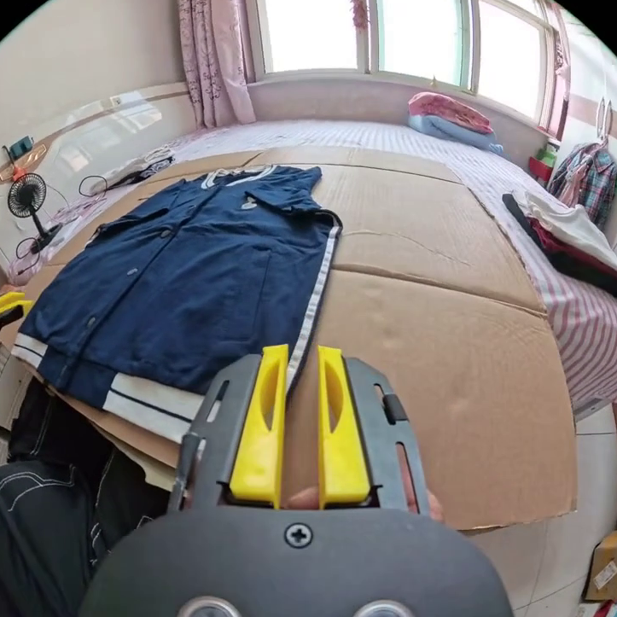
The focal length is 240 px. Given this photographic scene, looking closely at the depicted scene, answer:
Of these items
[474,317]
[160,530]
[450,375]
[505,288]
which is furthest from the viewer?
[505,288]

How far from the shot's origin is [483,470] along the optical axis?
7.53 inches

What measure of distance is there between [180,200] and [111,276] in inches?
15.84

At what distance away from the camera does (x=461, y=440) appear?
22.0 centimetres

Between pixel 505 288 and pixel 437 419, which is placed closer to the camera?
pixel 437 419

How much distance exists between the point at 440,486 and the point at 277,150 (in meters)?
1.421

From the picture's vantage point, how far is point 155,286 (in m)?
0.402

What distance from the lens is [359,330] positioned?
1.077ft

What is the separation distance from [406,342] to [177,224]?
0.574 m

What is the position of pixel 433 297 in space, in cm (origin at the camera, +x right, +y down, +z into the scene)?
(20.5, -2.4, 36.7)

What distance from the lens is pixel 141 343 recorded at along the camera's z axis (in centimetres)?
30.9

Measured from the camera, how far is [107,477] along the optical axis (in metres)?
0.220

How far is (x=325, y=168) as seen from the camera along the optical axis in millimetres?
839

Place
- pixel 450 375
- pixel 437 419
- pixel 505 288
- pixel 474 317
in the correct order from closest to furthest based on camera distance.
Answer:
pixel 437 419
pixel 450 375
pixel 474 317
pixel 505 288

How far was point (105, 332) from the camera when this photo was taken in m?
0.333

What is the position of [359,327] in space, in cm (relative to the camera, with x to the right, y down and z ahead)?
(7.2, 2.5, 33.3)

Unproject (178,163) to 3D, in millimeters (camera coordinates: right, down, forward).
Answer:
(-820, -983, 1308)

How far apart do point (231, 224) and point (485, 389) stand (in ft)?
1.851

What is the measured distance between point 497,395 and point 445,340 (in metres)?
0.107

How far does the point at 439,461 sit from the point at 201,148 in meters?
2.362

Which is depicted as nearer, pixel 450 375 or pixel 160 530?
pixel 160 530

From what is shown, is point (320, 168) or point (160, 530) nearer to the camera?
point (160, 530)

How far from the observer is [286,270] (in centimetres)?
40.3
